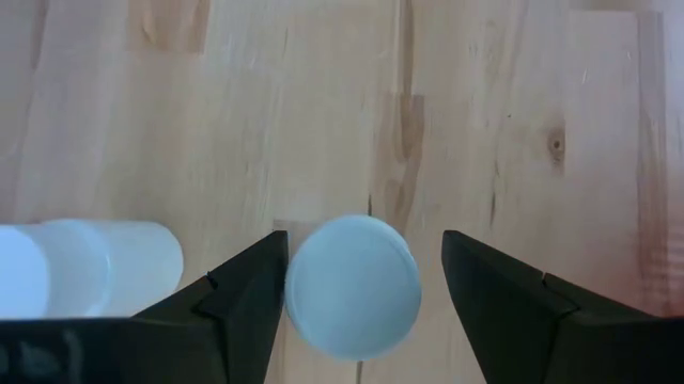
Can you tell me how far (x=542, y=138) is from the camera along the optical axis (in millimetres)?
159

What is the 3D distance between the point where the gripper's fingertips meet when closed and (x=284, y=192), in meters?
0.068

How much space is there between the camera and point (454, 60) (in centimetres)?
16.6

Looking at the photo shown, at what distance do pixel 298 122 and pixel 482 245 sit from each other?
105 mm

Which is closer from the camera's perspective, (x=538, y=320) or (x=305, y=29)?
(x=538, y=320)

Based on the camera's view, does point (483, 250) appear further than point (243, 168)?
No

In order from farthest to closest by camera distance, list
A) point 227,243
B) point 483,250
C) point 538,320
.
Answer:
point 227,243 > point 483,250 > point 538,320

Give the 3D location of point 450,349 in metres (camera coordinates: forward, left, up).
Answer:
(0.151, -0.048, -0.070)

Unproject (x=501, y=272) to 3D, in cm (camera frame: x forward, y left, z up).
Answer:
(7.6, -3.5, -1.8)

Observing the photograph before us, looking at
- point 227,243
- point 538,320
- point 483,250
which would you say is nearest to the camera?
point 538,320

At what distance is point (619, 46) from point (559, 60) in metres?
0.028

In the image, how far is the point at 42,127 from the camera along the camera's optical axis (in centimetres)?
17.5

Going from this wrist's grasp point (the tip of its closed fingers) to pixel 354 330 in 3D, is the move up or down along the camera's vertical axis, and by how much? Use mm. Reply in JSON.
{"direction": "down", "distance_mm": 17}

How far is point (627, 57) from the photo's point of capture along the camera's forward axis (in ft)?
0.527

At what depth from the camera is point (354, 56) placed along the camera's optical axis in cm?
16.9

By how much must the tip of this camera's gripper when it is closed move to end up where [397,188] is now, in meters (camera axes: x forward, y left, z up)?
(0.051, -0.016, 0.019)

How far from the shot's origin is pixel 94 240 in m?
0.114

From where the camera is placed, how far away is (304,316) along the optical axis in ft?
0.293

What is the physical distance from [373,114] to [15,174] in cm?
18.1

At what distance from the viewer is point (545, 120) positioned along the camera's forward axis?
0.160 meters

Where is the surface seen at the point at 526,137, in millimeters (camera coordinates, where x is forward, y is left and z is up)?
(160, -86, 24)

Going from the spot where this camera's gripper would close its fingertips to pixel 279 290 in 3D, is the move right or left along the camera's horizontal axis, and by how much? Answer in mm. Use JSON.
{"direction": "left", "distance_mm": 27}

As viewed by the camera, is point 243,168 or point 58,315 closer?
point 58,315

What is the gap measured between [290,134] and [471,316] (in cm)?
11.3

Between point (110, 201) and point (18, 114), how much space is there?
69 mm

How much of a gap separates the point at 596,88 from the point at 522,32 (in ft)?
0.141

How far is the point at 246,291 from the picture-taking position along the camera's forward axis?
7.0cm
